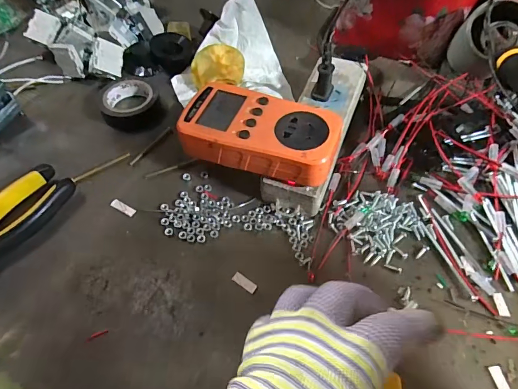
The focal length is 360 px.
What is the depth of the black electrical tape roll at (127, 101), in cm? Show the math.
Opposite edges: (100, 106), (161, 106)
Physical span ≈ 6.5 cm
Apparent span = 161 - 100 = 61 px
Depth = focal length × physical span / apparent span = 360 × 6.5 / 61 = 38.4 cm
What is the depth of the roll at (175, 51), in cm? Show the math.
Opposite edges: (154, 35), (187, 66)
Physical span ≈ 5.3 cm
Apparent span = √((187 - 154)² + (66 - 35)²) = 45 px
Depth = focal length × physical span / apparent span = 360 × 5.3 / 45 = 42.4 cm
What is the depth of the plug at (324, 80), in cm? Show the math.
Opposite edges: (330, 54), (318, 101)
Physical span ≈ 4.5 cm
Apparent span = √((330 - 318)² + (101 - 54)²) = 49 px
Depth = focal length × physical span / apparent span = 360 × 4.5 / 49 = 33.1 cm
